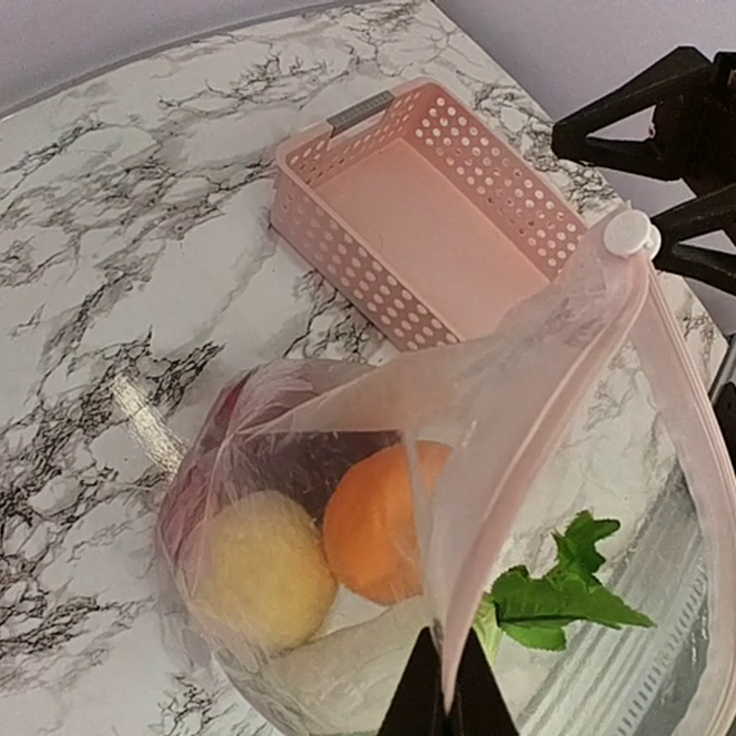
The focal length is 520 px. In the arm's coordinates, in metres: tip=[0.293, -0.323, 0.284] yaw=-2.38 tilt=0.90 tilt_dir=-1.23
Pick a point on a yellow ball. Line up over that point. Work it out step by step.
Yellow ball: pixel (258, 572)
Spot straight below the gripper: (315, 605)
Gap right in the picture: about -0.023 m
Gap up in the picture: about 0.012 m
Picture right, in the arm's axes = (cos(yaw), sin(yaw)) = (cos(-2.38), sin(-2.38)) = (-0.724, -0.690)
Picture up, in the arm's axes = (-sin(yaw), cos(yaw)) = (0.690, -0.724)
Move = gap right * picture right + gap up * picture up = -0.023 * (-0.724, -0.690) + 0.012 * (0.690, -0.724) = (0.025, 0.007) m
Target = tip + move = (0.293, -0.323) + (0.025, 0.007) = (0.318, -0.316) m
Distance to move = sqrt(0.025^2 + 0.007^2) = 0.026 m
Lined up before the move (within 0.02 m)? 0.026 >= 0.02, so no
